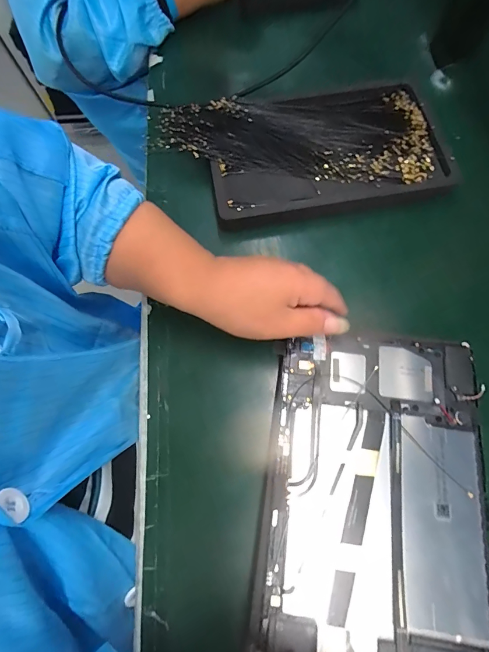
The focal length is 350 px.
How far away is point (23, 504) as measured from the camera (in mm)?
194

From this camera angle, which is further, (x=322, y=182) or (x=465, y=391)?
(x=322, y=182)

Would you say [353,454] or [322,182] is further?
[322,182]

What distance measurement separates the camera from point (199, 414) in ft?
1.003

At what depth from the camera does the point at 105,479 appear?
0.264 meters

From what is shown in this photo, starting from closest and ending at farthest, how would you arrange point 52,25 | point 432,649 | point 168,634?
point 432,649
point 168,634
point 52,25

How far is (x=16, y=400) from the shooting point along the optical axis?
0.640ft

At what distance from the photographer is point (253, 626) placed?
0.769 ft

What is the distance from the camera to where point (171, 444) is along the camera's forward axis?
0.975 ft

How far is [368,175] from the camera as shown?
365 mm

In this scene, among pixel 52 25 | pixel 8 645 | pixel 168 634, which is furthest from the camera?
pixel 52 25

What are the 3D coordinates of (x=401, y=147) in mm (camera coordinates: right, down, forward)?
(165, -187, 369)

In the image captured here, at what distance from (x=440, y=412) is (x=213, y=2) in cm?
56.4

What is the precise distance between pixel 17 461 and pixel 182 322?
0.575 feet

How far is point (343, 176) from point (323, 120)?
7.4cm

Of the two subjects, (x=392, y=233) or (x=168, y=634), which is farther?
(x=392, y=233)

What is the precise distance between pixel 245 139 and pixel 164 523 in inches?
14.69

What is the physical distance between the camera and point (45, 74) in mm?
460

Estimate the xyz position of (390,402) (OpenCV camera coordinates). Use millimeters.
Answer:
(114, 60, 277)

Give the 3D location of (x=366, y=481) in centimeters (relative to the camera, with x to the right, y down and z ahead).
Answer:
(8.9, 11.4, 26.0)

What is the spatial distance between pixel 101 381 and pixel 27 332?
0.232 feet

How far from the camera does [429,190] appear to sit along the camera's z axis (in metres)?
0.353

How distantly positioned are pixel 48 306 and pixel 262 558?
0.227 meters
